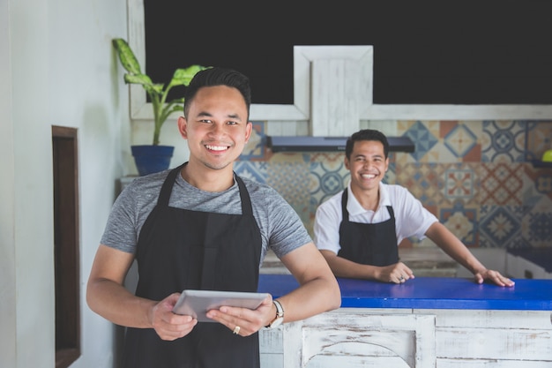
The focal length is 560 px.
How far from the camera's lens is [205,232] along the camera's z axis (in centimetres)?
152

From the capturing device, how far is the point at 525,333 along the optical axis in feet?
6.83

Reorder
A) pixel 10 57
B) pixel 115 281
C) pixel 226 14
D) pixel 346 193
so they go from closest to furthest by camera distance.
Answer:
pixel 115 281 → pixel 10 57 → pixel 346 193 → pixel 226 14

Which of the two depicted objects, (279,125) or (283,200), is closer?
(283,200)

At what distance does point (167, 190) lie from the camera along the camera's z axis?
5.10 ft

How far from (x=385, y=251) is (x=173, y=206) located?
1.85m

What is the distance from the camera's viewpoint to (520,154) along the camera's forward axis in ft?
14.6

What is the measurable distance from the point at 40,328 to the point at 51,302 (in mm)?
140

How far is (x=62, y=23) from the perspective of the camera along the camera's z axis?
2.93m

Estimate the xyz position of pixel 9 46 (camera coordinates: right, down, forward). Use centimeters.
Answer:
(-93, -48, 197)

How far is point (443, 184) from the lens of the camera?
14.6 ft

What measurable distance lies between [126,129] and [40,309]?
2259 mm

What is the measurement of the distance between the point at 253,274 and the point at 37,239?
3.53 feet

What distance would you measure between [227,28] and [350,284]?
2601mm

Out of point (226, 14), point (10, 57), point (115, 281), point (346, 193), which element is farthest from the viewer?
point (226, 14)

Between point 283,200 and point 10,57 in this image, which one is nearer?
point 283,200

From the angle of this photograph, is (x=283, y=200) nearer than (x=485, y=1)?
Yes

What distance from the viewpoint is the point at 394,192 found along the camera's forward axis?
3227 millimetres

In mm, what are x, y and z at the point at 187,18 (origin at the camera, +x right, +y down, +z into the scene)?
(-677, -1260, 4293)

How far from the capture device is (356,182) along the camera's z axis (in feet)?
10.0

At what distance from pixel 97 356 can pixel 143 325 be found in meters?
2.42

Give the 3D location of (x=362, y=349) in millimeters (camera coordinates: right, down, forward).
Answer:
(310, 591, 2002)

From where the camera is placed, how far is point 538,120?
174 inches
